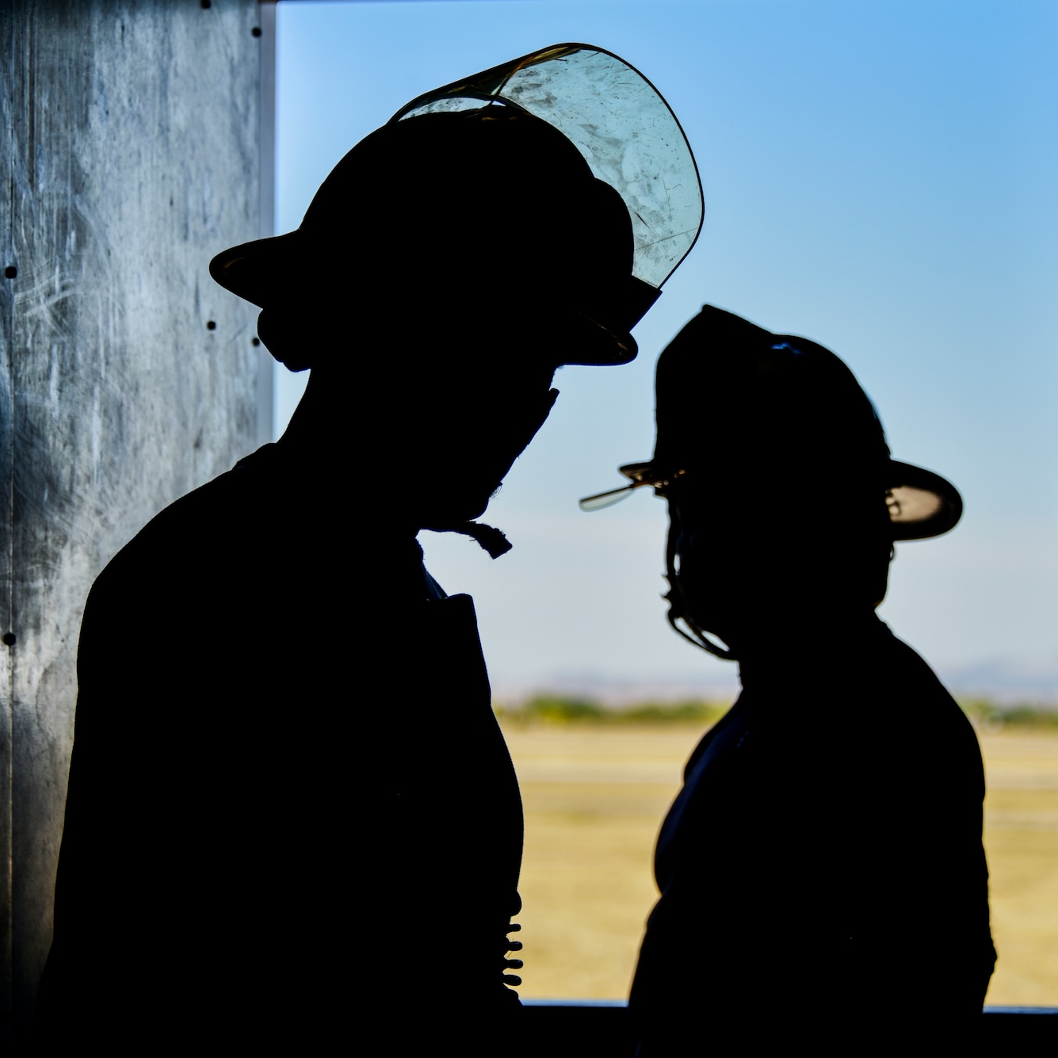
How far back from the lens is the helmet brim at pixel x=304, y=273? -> 97.4 cm
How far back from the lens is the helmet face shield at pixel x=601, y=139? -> 119.5 cm
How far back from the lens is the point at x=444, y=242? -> 95.7 cm
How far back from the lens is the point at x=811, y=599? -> 131.6 cm
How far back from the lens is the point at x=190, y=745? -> 84.6 cm
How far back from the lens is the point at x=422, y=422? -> 95.3 cm
